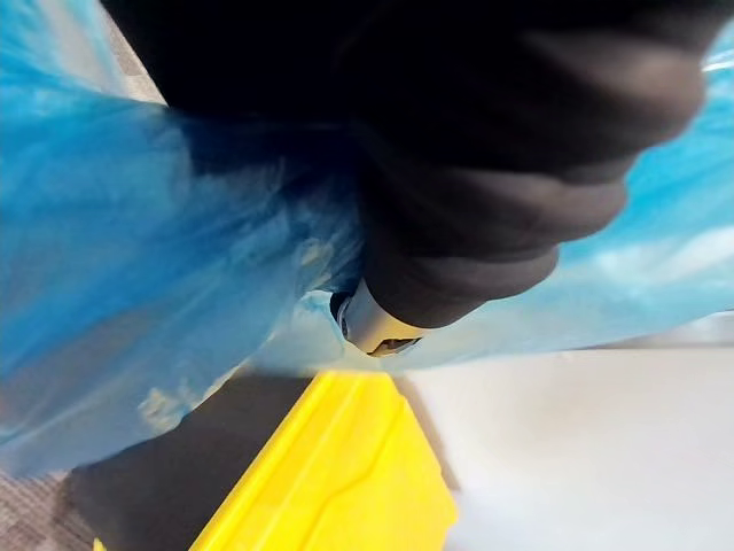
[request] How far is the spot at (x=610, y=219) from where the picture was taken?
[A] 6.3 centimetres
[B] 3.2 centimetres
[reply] A
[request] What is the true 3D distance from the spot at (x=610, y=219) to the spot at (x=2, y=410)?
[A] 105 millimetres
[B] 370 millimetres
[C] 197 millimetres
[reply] C
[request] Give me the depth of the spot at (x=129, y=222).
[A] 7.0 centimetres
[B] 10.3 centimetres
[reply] B
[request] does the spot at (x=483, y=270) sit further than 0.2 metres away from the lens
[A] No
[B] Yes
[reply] A
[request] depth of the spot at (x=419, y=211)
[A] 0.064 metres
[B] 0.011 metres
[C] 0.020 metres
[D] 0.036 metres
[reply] A
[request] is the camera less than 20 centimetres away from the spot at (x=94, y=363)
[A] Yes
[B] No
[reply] A
